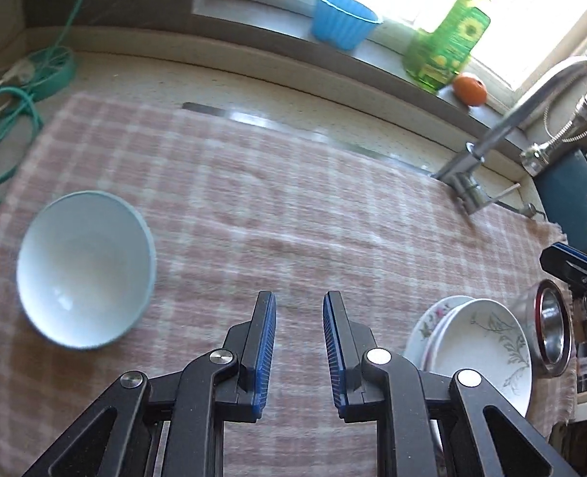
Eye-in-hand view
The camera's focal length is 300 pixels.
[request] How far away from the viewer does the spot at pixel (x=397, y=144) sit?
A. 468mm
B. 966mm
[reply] A
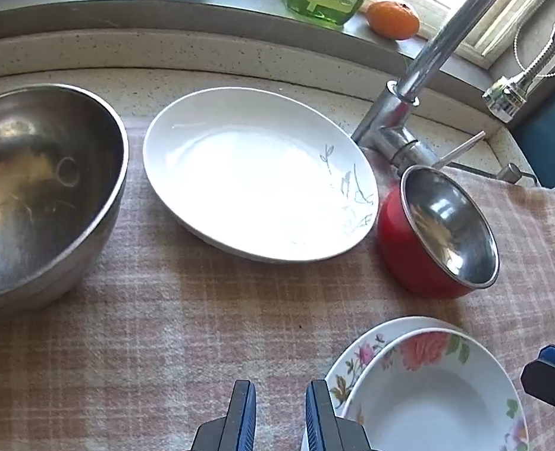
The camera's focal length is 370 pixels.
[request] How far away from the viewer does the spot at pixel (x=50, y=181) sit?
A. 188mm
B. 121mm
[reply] A
